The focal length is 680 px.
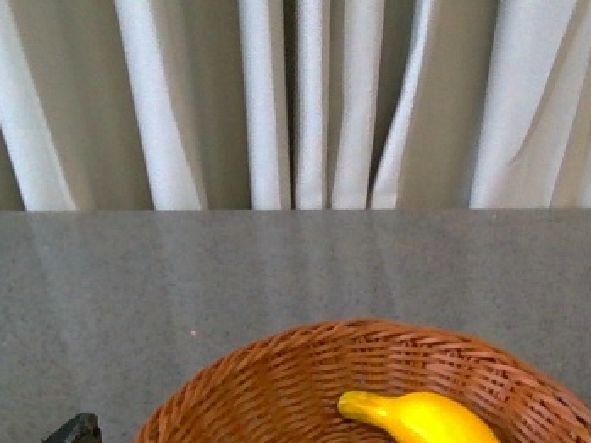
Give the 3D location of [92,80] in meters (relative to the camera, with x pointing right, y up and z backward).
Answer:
(-0.194, 0.134, -0.669)

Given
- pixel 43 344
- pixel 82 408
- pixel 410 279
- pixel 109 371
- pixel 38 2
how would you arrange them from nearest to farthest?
pixel 82 408
pixel 109 371
pixel 43 344
pixel 410 279
pixel 38 2

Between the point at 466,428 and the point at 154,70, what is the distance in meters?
0.423

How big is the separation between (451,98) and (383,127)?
6.7 cm

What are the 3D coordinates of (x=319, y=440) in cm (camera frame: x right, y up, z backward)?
(1.4, -12.7, -38.0)

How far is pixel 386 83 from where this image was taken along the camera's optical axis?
2.010ft

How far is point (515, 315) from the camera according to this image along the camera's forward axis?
1.652 ft

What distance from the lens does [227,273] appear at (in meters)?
0.577

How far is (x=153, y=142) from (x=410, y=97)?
0.801 feet

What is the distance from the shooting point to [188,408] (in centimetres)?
34.3

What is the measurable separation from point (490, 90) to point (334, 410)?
35.1 centimetres

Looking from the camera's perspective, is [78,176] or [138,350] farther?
[78,176]

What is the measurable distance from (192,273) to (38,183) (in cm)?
21.2

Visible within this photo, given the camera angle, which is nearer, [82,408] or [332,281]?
[82,408]

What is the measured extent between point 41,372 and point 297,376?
20.0 cm

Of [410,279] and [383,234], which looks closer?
[410,279]

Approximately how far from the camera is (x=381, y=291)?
540 millimetres

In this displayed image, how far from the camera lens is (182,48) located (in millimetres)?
619

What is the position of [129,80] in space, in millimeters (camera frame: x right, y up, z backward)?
(-157, 133, -663)

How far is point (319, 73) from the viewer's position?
594mm

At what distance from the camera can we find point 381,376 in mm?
386

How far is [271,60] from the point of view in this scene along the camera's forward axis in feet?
1.972

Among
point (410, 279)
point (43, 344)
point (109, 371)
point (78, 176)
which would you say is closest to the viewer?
point (109, 371)
